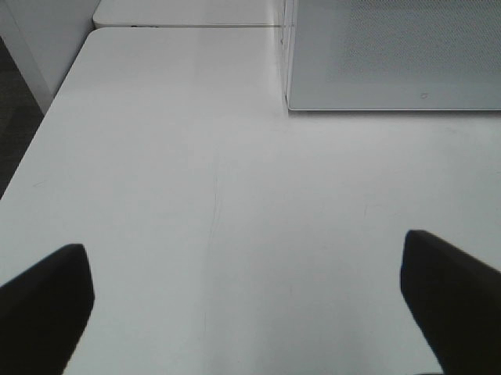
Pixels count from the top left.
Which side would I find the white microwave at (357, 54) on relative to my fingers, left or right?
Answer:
right
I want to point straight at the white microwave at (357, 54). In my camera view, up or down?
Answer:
up
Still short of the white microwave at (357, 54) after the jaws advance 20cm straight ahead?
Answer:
yes
